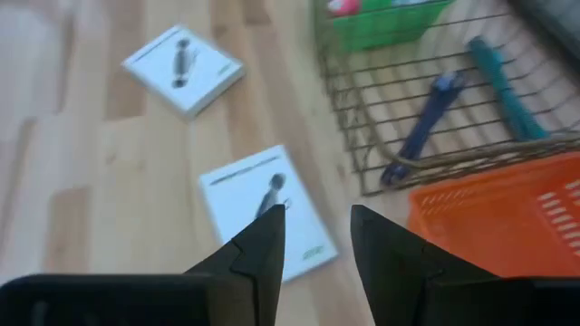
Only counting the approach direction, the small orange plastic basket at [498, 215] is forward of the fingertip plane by 13 centimeters.
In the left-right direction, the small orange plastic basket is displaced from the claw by 18 centimeters right.
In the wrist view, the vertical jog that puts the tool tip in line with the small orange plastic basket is 8 centimeters down.
